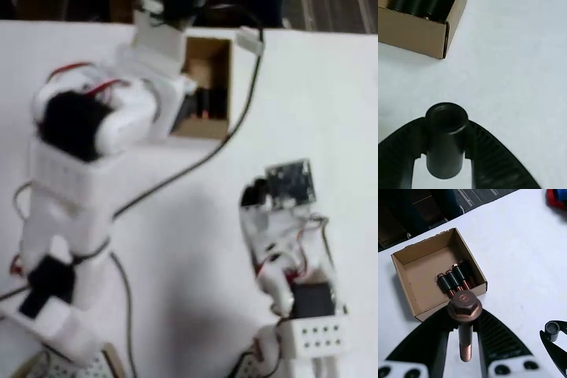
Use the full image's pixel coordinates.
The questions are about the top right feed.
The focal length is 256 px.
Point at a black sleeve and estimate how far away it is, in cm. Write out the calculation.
Pixel: (445, 148)
Edge pixels: (427, 140), (464, 141)
Span in the image = sqrt((464 - 427)**2 + (141 - 140)**2) = 37 px
True span ~ 1.7 cm
Distance from the camera = focal length * true span / span in the image = 256 * 1.7 / 37 = 11.8 cm
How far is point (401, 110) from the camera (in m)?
0.243
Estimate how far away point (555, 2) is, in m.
0.355
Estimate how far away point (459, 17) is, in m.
0.298
